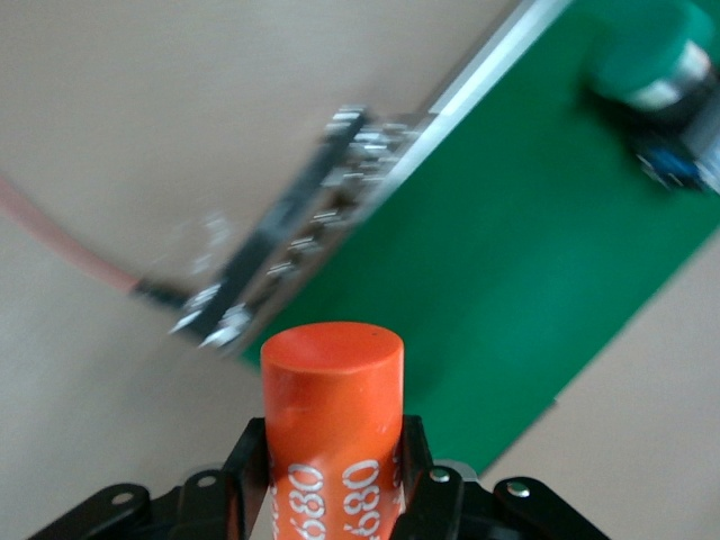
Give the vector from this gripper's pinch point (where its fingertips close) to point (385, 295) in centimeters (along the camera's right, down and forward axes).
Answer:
(2.0, -5.3, 2.8)

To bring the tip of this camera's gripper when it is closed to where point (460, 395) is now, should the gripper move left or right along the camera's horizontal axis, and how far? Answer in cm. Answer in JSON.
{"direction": "right", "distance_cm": 5.9}

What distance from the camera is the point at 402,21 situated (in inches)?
8.74

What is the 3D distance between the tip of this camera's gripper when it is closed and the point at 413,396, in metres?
0.061

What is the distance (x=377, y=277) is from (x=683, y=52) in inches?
5.73

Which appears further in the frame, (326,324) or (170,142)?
(170,142)

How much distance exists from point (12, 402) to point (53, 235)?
0.329 feet

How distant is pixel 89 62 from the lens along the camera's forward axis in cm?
19.7

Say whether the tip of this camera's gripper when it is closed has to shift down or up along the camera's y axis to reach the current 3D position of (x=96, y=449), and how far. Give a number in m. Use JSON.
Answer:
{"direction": "down", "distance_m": 0.043}

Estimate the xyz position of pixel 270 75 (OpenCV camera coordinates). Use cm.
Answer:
(-4.6, -9.9, 21.6)

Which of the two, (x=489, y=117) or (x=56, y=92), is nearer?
(x=489, y=117)

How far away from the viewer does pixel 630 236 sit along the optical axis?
209 millimetres

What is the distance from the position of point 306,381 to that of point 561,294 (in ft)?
0.488

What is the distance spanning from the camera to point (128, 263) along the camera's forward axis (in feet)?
0.752

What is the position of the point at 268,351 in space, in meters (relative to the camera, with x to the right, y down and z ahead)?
(-0.028, 0.023, 0.128)

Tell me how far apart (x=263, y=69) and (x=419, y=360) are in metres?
0.161

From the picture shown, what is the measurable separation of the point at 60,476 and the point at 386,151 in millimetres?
269

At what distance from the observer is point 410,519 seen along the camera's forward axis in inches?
3.57

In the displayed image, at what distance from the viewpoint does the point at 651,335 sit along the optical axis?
0.337 m

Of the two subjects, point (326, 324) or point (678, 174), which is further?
point (678, 174)

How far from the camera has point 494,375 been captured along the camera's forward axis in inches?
8.63

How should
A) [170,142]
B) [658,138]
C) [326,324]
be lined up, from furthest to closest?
[170,142] > [658,138] > [326,324]

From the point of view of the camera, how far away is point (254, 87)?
0.216 m

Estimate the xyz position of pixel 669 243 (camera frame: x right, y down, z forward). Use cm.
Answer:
(15.2, -1.6, 21.5)

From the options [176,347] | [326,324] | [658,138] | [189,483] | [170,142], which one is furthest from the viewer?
[176,347]

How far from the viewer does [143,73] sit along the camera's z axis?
20.3 centimetres

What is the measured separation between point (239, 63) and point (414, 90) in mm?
91
